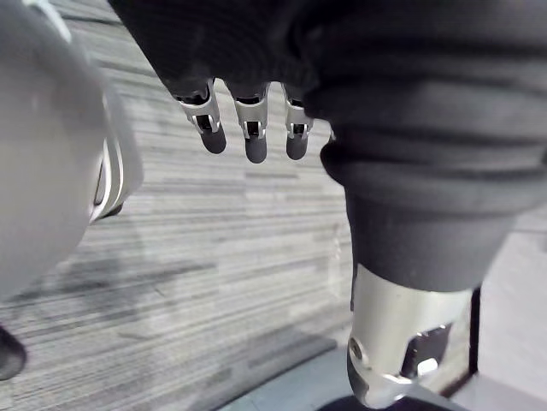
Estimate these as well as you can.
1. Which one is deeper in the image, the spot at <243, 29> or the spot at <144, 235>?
The spot at <144, 235>.
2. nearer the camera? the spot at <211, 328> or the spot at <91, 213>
The spot at <91, 213>.
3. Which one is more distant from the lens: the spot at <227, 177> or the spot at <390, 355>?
The spot at <227, 177>.
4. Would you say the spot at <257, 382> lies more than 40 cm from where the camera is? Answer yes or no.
Yes.
